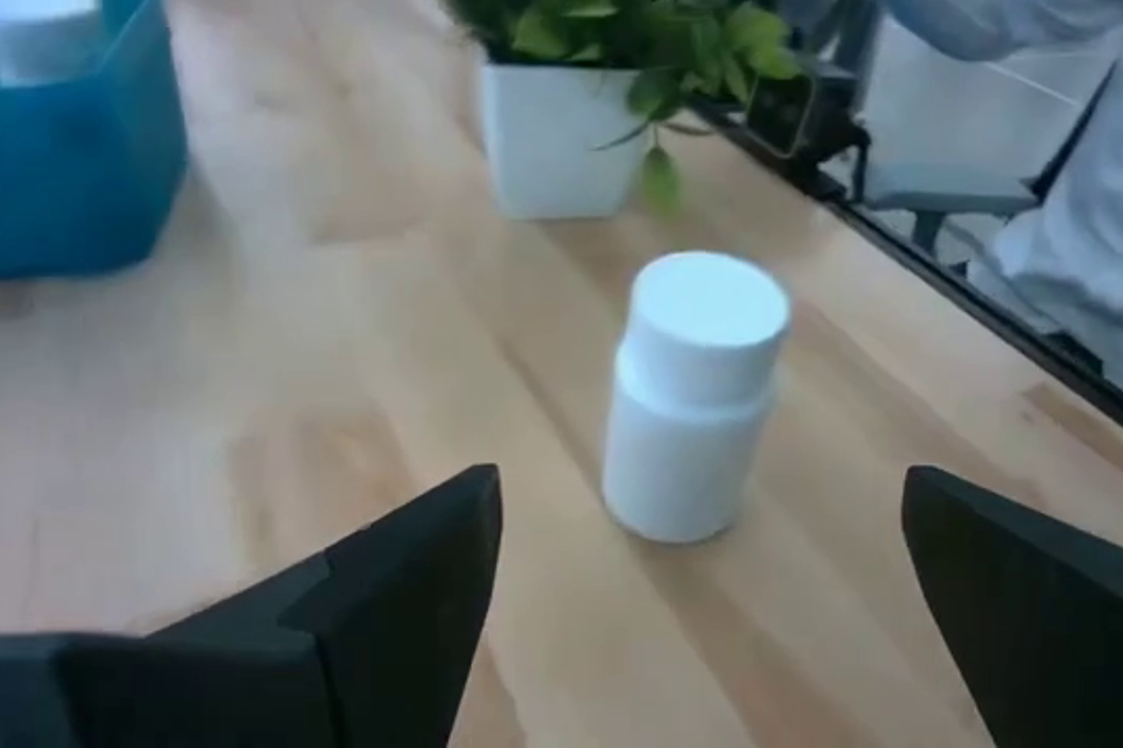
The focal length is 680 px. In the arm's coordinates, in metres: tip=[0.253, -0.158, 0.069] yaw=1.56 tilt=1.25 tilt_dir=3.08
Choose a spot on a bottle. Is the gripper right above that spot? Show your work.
Bottle: at (711, 309)
Going straight down, the gripper lands at: (642, 708)
Error right in the image ~ 0.004 m
Error up in the image ~ 0.053 m
Image right, in the arm's axes = (cos(yaw), sin(yaw)) = (cos(1.56), sin(1.56)) = (0.011, 1.000)
Image up, in the arm's axes = (-sin(yaw), cos(yaw)) = (-1.000, 0.011)
Move = error right * image right + error up * image up = 0.004 * (0.011, 1.000) + 0.053 * (-1.000, 0.011) = (-0.053, 0.005) m
New position = tip + move = (0.253, -0.158) + (-0.053, 0.005) = (0.200, -0.153) m
Distance to move = sqrt((-0.053)**2 + 0.005**2) = 0.053 m
Lined up (within 0.02 m)? 0.053 >= 0.02, so no
